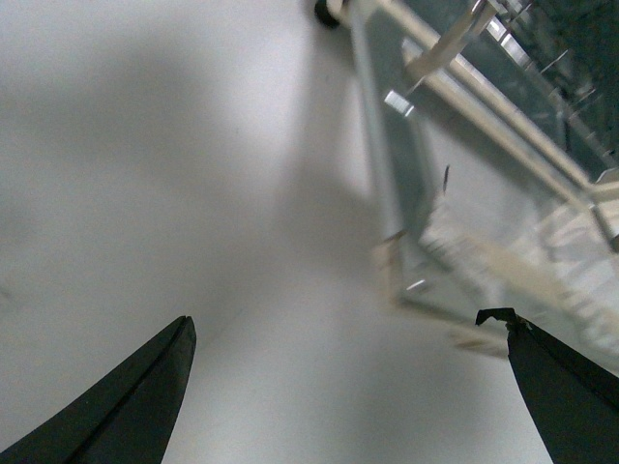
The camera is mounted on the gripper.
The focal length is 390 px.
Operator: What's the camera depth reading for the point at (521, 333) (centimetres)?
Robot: 9.4 cm
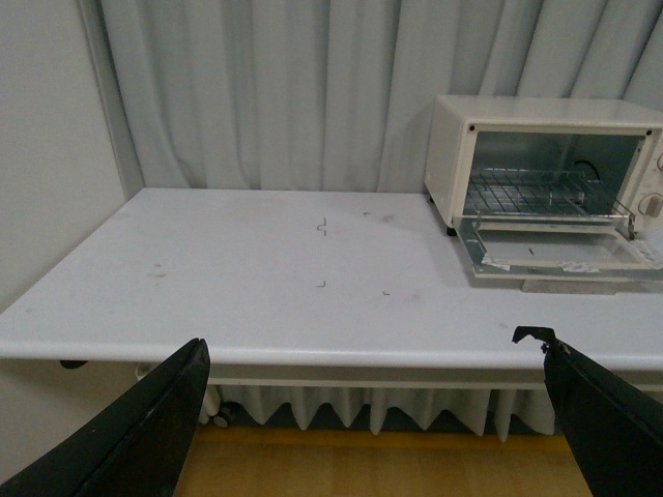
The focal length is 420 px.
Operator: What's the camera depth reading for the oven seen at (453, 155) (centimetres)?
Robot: 62.7 cm
